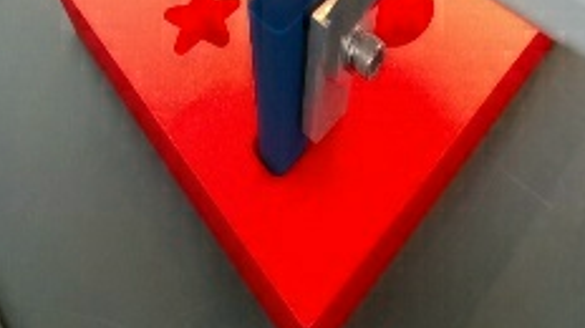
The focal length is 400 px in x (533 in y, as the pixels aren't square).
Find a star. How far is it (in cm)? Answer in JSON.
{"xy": [205, 16], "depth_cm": 19.3}
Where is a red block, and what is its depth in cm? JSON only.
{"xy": [311, 243], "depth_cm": 14.0}
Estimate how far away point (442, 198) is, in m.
0.20
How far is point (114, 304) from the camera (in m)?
0.19
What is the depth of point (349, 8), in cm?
10.7
